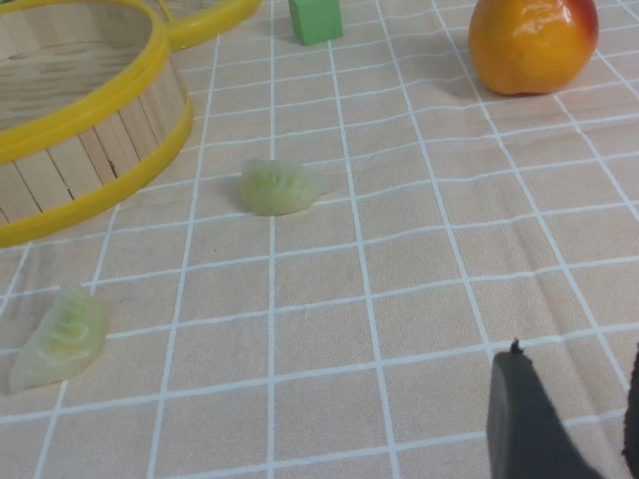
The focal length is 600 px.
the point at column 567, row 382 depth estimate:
0.244m
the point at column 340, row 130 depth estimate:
0.407m
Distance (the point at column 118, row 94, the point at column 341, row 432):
0.236m
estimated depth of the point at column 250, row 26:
0.549m
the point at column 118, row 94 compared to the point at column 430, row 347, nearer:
the point at column 430, row 347
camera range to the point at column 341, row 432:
0.244m
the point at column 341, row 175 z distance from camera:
0.370m
